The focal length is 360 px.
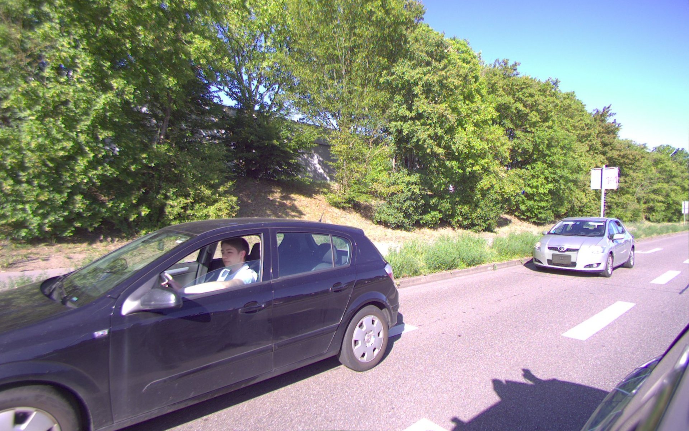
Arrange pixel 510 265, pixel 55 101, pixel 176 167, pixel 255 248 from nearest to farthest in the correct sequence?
1. pixel 255 248
2. pixel 55 101
3. pixel 176 167
4. pixel 510 265

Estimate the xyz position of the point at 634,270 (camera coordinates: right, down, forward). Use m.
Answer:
(8.11, 1.58, 9.80)

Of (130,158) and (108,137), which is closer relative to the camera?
(108,137)

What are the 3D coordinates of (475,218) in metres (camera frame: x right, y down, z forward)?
(7.00, 0.33, 18.40)

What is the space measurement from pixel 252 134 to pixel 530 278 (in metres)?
12.1

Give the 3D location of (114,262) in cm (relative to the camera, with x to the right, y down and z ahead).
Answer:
(-183, 40, 290)

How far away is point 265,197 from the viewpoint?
1406 cm

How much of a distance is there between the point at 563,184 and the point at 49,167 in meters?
26.6

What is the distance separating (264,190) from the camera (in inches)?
576

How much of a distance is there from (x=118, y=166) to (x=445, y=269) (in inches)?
320

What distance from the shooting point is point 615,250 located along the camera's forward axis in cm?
929

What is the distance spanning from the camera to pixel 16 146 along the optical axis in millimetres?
7225

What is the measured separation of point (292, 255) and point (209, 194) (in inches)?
269

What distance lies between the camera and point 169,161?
37.6 feet

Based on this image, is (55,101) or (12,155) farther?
(55,101)

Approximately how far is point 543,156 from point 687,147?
2480 inches

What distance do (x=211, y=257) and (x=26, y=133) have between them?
6.12 meters

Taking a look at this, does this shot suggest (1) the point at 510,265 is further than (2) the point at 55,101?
Yes

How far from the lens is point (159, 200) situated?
9.28 metres

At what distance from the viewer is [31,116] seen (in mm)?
7035

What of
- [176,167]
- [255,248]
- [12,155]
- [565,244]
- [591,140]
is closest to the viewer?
[255,248]

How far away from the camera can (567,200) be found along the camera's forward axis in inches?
1068

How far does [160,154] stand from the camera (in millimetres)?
9125
